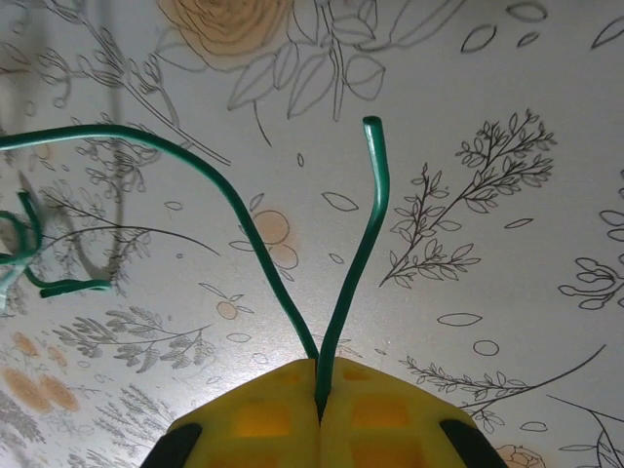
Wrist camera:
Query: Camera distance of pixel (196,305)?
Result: Roughly 5.6 inches from the viewpoint.
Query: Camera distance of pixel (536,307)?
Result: Roughly 3.7 inches from the viewpoint.
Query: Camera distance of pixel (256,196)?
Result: Roughly 4.3 inches from the viewpoint.
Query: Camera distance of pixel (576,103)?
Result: Roughly 2.8 inches from the viewpoint.
